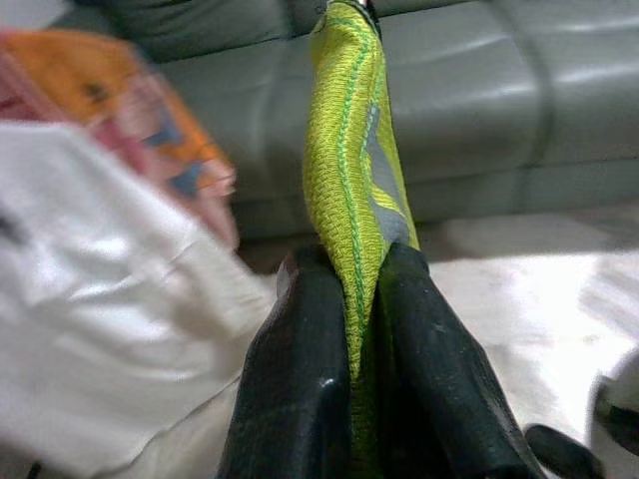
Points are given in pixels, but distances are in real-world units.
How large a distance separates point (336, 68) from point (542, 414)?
2.858 ft

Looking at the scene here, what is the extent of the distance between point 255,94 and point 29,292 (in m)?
0.612

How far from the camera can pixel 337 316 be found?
6.4 centimetres

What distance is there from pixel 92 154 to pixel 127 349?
0.311 meters

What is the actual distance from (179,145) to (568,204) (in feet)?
2.832

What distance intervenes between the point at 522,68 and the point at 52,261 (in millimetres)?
881

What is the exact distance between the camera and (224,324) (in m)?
0.740

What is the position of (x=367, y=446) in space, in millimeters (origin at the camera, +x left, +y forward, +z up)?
(-8, 66, -34)

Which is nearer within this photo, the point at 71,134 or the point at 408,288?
the point at 408,288

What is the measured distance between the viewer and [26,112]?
56.9 centimetres

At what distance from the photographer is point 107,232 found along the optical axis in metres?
0.551

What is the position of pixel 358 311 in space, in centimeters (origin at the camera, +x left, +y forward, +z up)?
(-0.6, 7.1, -1.3)

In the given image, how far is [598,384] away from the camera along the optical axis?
490 mm

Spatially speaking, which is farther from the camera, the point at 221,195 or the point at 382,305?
the point at 221,195

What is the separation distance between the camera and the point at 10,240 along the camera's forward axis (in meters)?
0.495

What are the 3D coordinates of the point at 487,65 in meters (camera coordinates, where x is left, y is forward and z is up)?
(-0.337, 0.822, 0.354)

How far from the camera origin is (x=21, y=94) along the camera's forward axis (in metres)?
0.553

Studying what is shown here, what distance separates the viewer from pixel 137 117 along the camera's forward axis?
60.8 centimetres

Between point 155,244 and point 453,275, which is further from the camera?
point 453,275

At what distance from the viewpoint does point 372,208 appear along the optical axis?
0.283 ft

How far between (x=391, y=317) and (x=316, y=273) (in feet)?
0.051

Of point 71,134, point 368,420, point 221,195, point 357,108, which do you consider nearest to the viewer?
point 368,420

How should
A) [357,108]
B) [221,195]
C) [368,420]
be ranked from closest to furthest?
1. [368,420]
2. [357,108]
3. [221,195]
